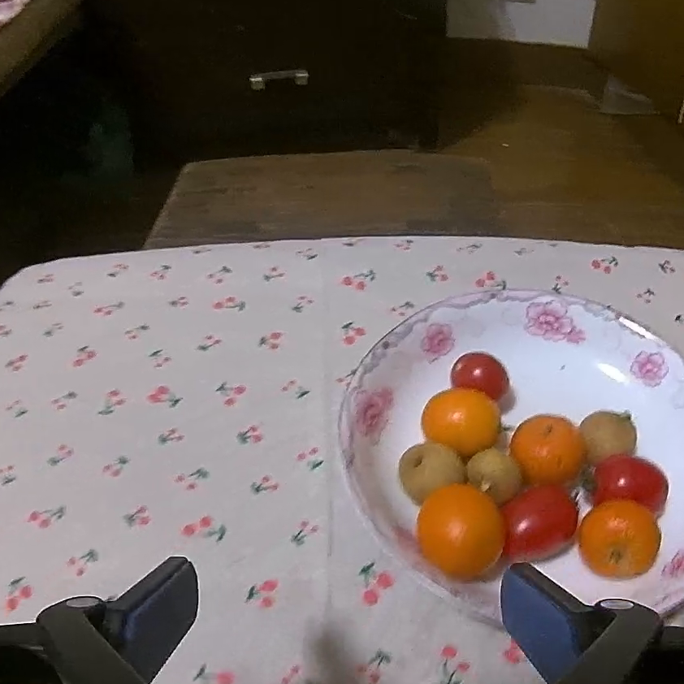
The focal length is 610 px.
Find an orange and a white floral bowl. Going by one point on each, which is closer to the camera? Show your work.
Orange: at (461, 523), depth ≈ 21.9 cm
White floral bowl: at (573, 358), depth ≈ 30.8 cm
Compare the depths: 21.9 < 30.8
Closer: orange
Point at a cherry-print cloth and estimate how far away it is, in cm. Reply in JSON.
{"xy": [136, 409], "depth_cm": 30.9}
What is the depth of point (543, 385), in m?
0.304
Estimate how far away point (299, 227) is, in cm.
43.2
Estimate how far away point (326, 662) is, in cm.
22.8
